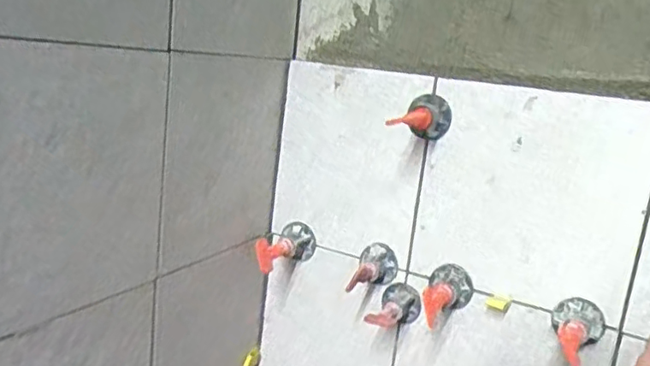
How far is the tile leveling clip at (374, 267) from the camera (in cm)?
43.9
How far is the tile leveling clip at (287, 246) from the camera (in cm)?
46.5
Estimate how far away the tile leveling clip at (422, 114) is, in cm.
40.0
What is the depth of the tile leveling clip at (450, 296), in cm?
40.9
